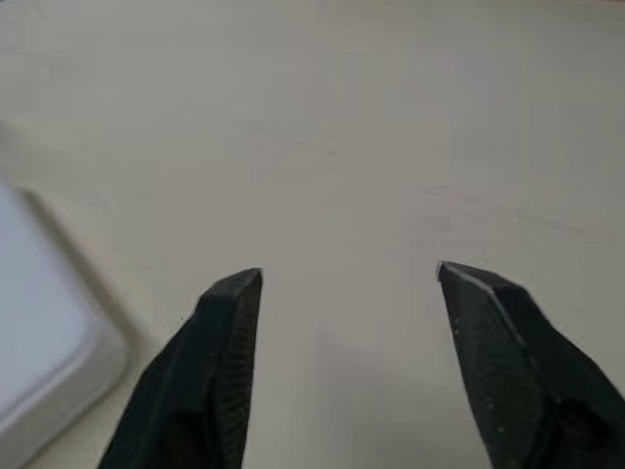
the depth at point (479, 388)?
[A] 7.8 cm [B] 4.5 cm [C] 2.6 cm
[A] 7.8 cm

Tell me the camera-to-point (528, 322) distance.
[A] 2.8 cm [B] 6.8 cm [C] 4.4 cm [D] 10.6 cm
[B] 6.8 cm

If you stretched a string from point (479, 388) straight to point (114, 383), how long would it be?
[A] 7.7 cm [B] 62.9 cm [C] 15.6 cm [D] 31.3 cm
[C] 15.6 cm

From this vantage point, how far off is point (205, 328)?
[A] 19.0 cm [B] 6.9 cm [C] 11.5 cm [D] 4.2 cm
[B] 6.9 cm

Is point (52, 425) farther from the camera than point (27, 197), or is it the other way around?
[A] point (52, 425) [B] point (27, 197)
[B] point (27, 197)

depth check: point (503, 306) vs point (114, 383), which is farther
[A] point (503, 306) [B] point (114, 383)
[B] point (114, 383)

